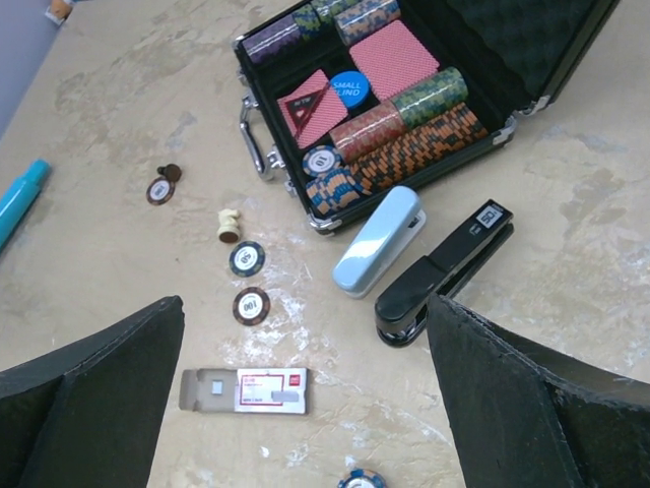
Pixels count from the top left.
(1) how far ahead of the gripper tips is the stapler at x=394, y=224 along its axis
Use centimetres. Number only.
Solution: 19.1
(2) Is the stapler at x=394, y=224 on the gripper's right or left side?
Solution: right
